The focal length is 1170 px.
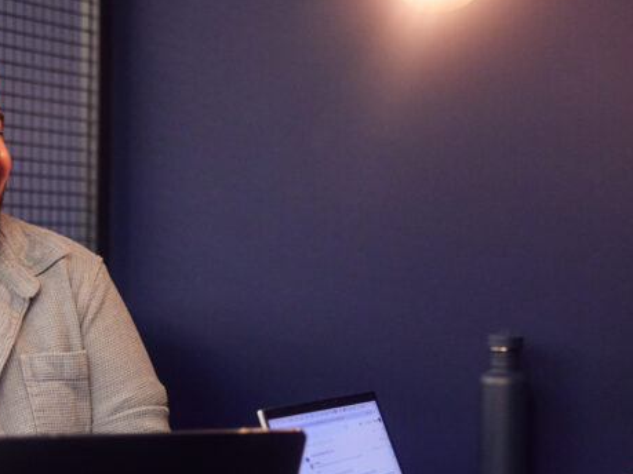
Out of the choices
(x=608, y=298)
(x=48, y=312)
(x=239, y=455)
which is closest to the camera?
(x=239, y=455)

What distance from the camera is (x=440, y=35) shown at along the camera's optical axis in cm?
238

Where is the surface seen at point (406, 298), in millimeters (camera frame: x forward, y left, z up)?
(2403, -180, -126)

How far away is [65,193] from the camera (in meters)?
2.68

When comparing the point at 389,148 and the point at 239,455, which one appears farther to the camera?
the point at 389,148

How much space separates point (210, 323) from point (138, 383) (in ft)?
2.23

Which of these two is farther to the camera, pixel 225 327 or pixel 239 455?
pixel 225 327

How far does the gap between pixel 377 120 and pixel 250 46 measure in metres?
0.36

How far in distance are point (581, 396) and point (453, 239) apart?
39cm

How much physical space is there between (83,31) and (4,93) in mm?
293

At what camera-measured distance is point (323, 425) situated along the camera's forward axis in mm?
1355

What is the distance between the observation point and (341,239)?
2474mm

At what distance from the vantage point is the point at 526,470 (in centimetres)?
221

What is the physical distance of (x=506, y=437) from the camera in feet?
7.16

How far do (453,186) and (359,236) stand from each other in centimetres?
22

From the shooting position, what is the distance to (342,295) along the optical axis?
247 centimetres

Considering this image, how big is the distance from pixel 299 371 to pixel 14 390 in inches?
33.3

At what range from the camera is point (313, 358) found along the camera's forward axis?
98.2 inches

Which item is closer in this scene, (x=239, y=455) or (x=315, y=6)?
(x=239, y=455)

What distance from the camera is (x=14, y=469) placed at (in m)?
0.94

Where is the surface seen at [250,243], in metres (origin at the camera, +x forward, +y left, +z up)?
(2.58, 0.15, -0.01)

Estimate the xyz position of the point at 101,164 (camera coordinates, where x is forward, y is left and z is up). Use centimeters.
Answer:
(274, 51, 17)

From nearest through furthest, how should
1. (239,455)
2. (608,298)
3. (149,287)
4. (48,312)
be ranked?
(239,455), (48,312), (608,298), (149,287)
